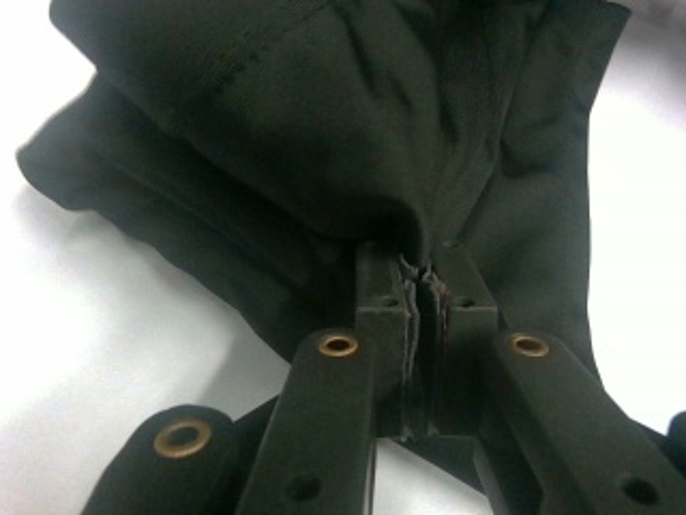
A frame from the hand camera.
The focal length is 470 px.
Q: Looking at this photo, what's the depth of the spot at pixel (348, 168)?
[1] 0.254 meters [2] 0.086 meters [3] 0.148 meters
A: 2
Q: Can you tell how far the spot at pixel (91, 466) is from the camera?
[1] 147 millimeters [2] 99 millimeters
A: 2
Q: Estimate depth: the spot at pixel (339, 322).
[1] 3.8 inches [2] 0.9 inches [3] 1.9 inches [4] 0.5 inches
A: 1
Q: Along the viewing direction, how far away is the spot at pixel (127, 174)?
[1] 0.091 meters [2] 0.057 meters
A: 1
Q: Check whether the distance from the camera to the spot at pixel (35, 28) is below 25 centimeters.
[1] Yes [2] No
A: 1
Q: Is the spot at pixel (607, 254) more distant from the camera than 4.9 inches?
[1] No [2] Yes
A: 2
